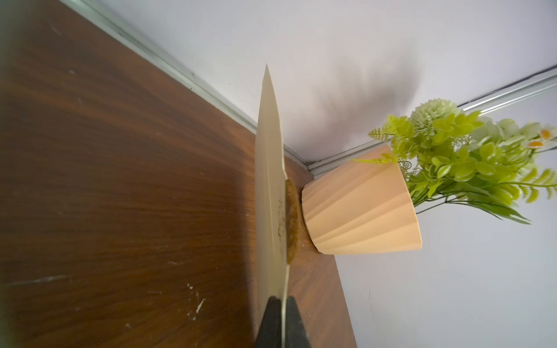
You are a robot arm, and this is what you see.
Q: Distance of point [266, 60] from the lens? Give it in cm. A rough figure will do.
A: 22 centimetres
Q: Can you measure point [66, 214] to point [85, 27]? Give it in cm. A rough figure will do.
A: 12 centimetres
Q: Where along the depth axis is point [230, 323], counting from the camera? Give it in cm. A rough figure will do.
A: 16 centimetres
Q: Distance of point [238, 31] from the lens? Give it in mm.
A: 187 millimetres
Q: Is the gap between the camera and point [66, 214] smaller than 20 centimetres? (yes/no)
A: yes
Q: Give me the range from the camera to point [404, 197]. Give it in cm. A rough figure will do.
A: 29 centimetres
